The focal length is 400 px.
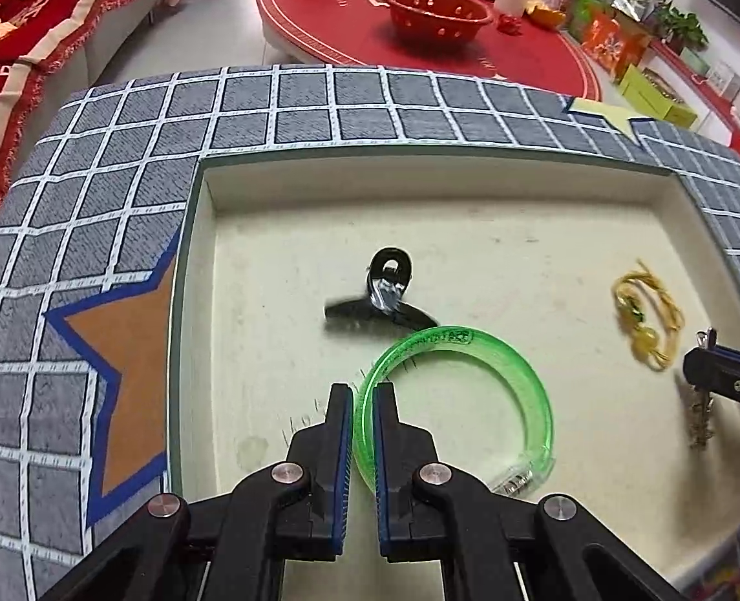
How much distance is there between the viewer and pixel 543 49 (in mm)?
616

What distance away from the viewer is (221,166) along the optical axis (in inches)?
6.36

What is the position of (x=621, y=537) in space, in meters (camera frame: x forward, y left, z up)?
(0.125, -0.109, -0.103)

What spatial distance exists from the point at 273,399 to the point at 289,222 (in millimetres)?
85

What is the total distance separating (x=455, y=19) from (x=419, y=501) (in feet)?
1.965

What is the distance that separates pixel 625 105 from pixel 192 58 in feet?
6.261

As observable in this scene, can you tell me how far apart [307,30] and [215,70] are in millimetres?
398

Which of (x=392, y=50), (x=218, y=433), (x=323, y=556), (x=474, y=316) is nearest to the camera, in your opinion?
(x=323, y=556)

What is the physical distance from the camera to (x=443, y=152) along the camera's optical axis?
17.8cm

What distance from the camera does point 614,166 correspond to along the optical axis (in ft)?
0.647

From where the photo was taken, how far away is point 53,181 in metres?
0.190

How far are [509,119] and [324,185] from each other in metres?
0.166

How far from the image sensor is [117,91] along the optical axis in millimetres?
233

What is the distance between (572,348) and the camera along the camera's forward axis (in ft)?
0.546

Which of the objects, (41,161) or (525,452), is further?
(41,161)

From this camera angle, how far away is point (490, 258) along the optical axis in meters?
0.185

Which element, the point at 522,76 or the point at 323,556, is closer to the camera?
the point at 323,556

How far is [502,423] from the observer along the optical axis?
0.145 metres

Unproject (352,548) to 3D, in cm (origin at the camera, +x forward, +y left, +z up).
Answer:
(12.1, 0.6, -8.7)

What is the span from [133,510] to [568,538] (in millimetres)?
145

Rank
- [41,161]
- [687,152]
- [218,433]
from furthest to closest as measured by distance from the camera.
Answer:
[687,152] > [41,161] > [218,433]

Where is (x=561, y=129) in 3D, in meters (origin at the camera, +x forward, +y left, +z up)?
(0.262, -0.148, 0.131)

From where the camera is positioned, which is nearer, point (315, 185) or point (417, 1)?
point (315, 185)
